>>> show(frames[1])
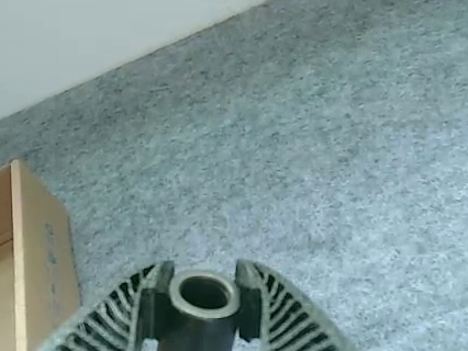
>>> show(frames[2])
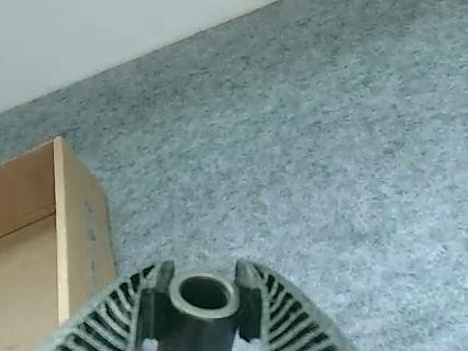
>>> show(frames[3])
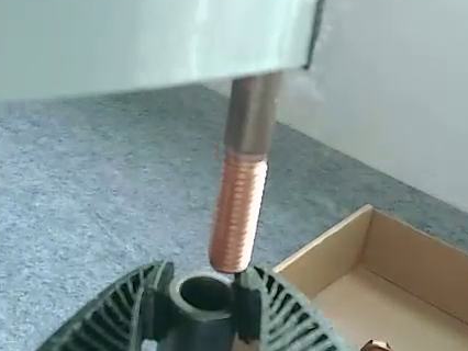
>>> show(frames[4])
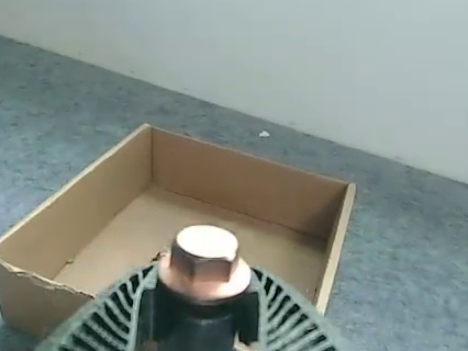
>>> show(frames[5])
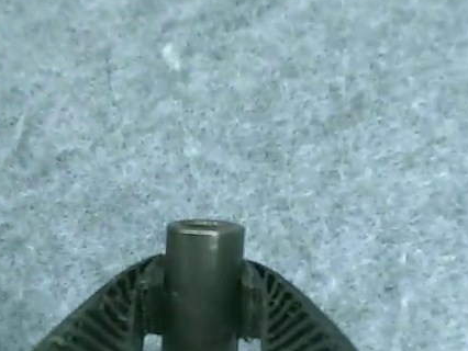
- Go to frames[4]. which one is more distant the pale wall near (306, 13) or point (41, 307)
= pale wall near (306, 13)
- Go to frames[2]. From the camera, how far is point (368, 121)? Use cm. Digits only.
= 29.1
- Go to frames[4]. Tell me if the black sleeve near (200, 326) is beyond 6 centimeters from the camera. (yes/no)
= Yes
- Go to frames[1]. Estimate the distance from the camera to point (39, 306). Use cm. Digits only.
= 22.2
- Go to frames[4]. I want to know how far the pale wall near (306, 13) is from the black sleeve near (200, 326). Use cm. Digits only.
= 38.6
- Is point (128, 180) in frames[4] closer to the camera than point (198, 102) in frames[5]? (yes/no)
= No
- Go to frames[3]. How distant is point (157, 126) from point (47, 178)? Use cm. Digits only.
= 16.7
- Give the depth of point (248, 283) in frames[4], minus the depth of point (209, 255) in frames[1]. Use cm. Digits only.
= -14.8
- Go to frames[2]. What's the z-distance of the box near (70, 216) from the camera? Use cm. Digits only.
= 24.7
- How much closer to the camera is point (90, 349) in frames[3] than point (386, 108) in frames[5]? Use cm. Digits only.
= 6.4
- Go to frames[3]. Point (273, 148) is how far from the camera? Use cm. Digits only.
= 56.3
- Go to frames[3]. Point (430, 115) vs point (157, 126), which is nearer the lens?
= point (430, 115)
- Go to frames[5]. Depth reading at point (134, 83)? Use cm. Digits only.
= 16.2
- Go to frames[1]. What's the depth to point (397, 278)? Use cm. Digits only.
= 22.1
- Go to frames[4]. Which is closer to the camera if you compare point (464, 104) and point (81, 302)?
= point (81, 302)
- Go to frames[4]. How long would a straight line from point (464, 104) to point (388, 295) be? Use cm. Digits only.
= 20.1
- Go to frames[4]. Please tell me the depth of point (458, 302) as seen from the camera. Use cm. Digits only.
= 31.6
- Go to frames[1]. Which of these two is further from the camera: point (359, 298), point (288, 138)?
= point (288, 138)
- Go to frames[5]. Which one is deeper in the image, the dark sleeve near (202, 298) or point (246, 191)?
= point (246, 191)
